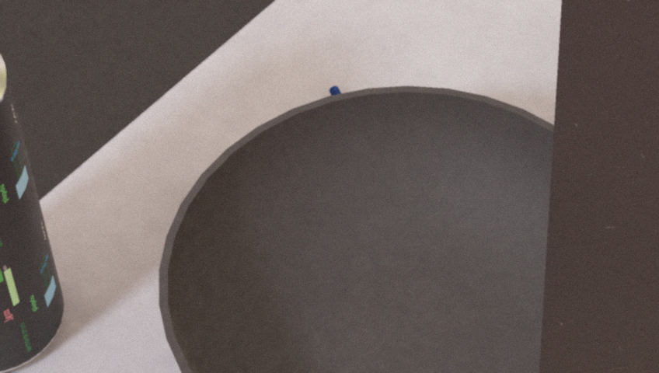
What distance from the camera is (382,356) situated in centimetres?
73.7

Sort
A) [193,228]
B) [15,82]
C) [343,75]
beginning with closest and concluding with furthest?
1. [193,228]
2. [343,75]
3. [15,82]

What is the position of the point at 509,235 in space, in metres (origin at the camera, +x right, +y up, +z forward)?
(0.066, -0.018, 0.759)

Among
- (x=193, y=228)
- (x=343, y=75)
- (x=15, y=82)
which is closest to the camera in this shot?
(x=193, y=228)

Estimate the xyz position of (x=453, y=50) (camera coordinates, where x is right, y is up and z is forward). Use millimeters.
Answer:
(50, 54, 832)

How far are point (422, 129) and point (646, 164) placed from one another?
1.077ft

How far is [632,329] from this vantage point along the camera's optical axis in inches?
19.16

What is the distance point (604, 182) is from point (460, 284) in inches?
12.29

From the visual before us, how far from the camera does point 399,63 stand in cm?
82.9

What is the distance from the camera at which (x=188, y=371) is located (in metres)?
0.686

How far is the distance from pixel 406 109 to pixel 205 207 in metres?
0.084

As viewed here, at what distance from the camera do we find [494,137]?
759mm

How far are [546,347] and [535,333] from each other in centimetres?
24.3

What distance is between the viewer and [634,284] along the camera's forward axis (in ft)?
1.552

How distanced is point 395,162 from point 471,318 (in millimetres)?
66

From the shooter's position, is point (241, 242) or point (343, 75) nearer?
point (241, 242)

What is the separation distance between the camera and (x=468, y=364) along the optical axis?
2.407ft

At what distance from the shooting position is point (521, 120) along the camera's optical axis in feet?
2.457

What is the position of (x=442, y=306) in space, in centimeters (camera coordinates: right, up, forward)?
(4.1, -4.3, 74.9)

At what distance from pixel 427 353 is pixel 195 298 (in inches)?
3.32

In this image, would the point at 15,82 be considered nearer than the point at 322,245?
No

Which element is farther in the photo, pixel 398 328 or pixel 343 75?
pixel 343 75

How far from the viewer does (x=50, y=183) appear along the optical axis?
1.742 m
